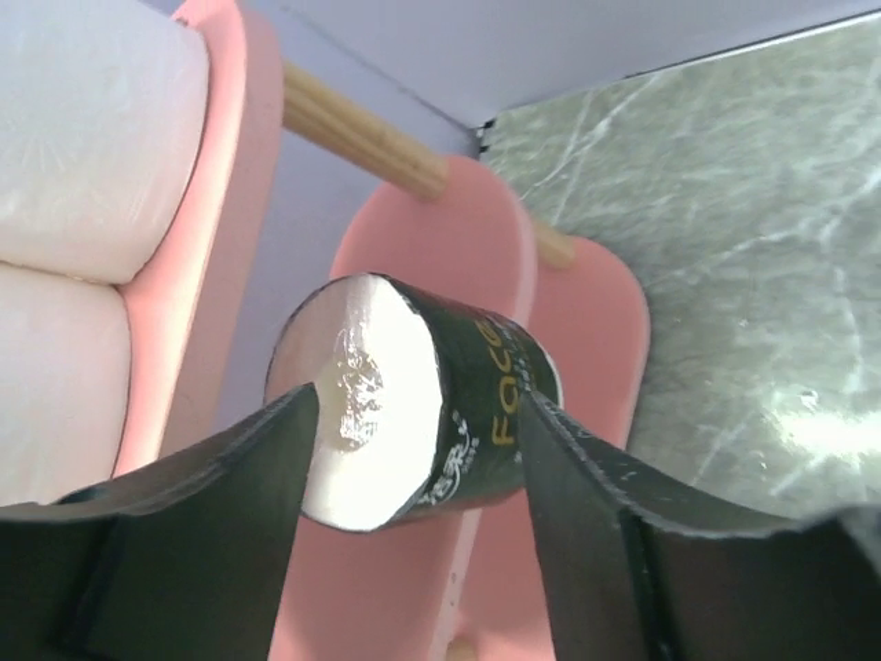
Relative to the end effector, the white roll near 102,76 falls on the left.
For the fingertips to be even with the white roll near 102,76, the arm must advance 8.9 centimeters.
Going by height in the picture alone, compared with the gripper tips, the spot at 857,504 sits lower.
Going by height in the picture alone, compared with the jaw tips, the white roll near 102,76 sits higher.
